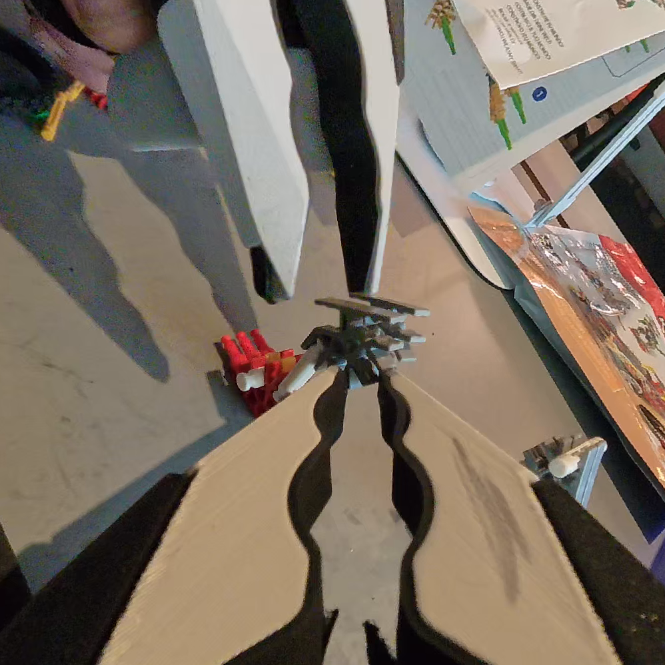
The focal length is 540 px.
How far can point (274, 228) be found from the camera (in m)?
0.14

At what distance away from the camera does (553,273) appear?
418 millimetres

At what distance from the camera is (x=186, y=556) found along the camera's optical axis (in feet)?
0.25

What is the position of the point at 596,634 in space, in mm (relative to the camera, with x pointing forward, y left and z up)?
(60, -34, -39)

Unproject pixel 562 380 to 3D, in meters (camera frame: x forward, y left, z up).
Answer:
(0.345, -0.154, -0.035)

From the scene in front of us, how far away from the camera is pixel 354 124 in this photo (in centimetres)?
16.7

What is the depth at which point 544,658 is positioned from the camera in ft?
0.19

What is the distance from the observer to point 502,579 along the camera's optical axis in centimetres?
6.9

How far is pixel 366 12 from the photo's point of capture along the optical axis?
17.1 cm

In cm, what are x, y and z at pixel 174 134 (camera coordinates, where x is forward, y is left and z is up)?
(15.1, 3.8, 4.7)

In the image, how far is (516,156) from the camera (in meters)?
0.29

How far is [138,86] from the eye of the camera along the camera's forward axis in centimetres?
15.7
